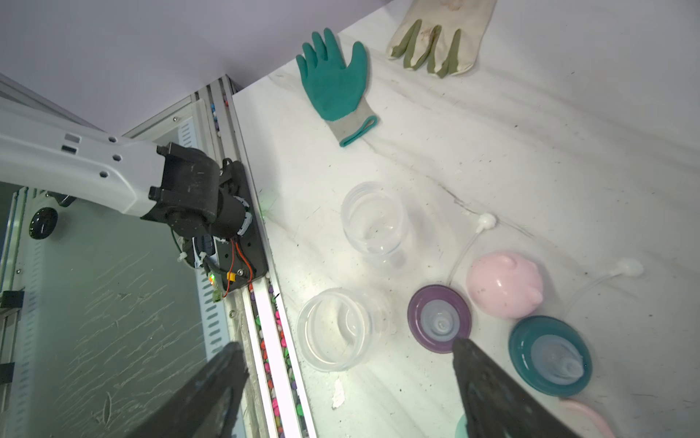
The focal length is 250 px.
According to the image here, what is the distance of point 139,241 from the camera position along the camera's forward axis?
0.439 m

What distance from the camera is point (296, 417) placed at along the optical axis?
11.64 inches

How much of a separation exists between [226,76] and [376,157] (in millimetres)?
376

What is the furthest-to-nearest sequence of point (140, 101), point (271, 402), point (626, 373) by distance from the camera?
point (140, 101) → point (271, 402) → point (626, 373)

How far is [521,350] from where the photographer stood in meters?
0.245

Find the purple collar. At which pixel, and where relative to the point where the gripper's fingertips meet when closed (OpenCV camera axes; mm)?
(439, 319), offset (99, 53, 165)

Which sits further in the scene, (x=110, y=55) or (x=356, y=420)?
(x=110, y=55)

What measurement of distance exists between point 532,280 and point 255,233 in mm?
349

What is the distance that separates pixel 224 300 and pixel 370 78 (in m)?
0.406

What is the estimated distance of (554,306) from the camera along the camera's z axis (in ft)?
0.872

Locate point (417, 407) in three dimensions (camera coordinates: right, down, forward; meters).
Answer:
(0.079, 0.198, 0.269)

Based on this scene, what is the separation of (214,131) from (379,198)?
16.13 inches

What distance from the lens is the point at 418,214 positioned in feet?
1.087

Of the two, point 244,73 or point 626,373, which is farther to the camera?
point 244,73

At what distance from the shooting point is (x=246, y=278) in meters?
0.350

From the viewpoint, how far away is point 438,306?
0.266 meters

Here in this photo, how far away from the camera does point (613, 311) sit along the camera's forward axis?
0.252m

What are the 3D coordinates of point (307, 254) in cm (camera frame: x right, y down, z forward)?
(-5.4, 5.4, 35.3)
